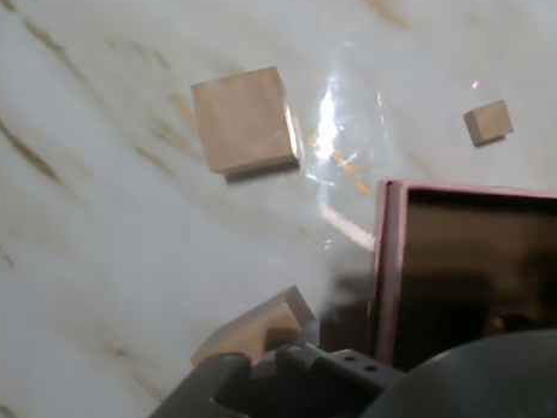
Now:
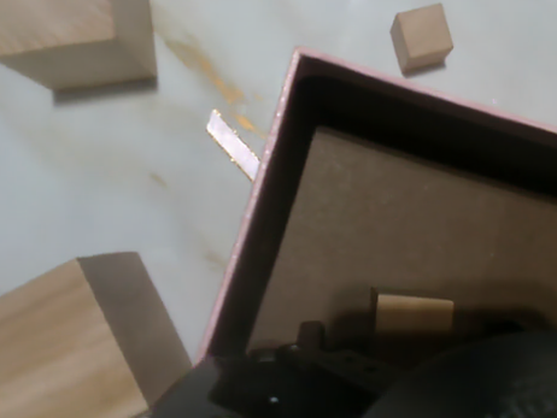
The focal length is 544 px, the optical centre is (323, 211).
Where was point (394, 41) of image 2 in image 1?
[468, 125]
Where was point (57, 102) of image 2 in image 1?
[228, 184]
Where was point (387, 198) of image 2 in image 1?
[469, 236]
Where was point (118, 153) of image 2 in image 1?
[275, 216]
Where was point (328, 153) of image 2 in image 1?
[426, 208]
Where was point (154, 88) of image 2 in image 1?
[297, 168]
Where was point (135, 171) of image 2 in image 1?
[288, 228]
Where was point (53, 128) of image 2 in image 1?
[228, 202]
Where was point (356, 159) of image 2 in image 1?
[445, 210]
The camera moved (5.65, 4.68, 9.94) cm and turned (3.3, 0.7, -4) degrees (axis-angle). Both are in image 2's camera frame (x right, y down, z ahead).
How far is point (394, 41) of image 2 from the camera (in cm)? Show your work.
Match in image 1: (468, 125)
Lens distortion: small
Corrected for the turn = (468, 125) rotated by (-3.3, -0.7, 4) degrees = (464, 167)
Disparity in y = 167 - 41 = 126 px
Pixels from centre = 167 - 211 = -44 px
Depth = (focal length * move down - pixels from centre * move ahead) / disparity = (544 * 4.68 - (-44) * 9.94) / 126 = (2545.92 - (-437.36)) / 126 = 2983.28 / 126 = 23.7 cm
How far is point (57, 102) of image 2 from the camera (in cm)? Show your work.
Match in image 1: (228, 184)
Lens distortion: small
Corrected for the turn = (228, 184) rotated by (-3.3, -0.7, 4) degrees = (222, 209)
Disparity in x = 222 - 57 = 165 px
Pixels from centre = 222 - 323 = -101 px
Depth = (focal length * move right - pixels from centre * move ahead) / disparity = (544 * 5.65 - (-101) * 9.94) / 165 = (3073.6 - (-1003.94)) / 165 = 4077.54 / 165 = 24.7 cm
